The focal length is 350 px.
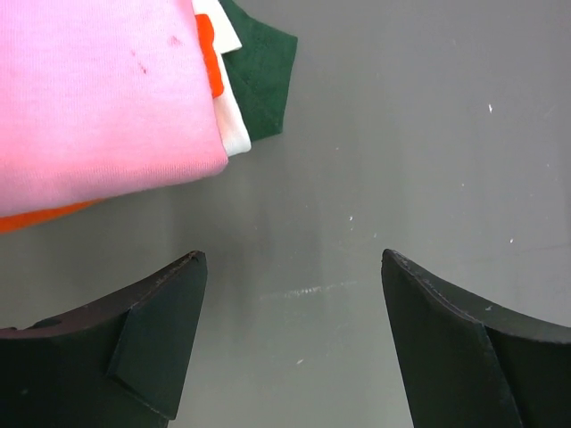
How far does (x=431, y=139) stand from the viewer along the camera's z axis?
0.248m

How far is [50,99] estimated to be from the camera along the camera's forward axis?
10.1cm

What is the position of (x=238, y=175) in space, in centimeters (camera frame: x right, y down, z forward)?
(-2.9, -2.2, 19.7)

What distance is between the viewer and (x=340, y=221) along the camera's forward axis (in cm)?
21.9

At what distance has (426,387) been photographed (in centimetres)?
9.8

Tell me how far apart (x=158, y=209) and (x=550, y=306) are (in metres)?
0.316

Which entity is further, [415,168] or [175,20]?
[415,168]

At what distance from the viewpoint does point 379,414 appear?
0.224 m

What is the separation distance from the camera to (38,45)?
0.336 ft

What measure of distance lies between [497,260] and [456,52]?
16.3 cm

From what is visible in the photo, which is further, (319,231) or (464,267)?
(464,267)

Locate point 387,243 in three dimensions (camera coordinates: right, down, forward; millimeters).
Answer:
(65, 19, 232)

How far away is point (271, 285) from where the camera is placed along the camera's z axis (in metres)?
0.201

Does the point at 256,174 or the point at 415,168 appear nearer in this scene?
the point at 256,174

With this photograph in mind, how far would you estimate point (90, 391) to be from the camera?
0.220ft

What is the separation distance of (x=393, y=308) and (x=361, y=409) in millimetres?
125

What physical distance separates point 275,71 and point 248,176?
63 millimetres
